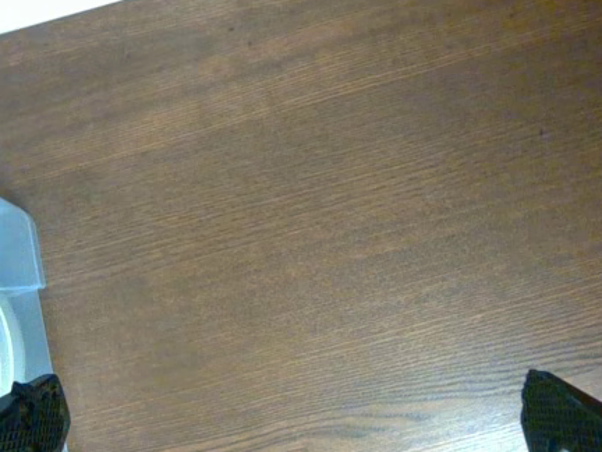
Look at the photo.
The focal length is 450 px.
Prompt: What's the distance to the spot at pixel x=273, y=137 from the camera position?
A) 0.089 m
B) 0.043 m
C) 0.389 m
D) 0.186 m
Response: C

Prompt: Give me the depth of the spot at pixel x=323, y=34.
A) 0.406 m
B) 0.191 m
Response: A

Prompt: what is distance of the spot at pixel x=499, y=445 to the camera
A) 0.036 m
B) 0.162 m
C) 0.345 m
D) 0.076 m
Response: C

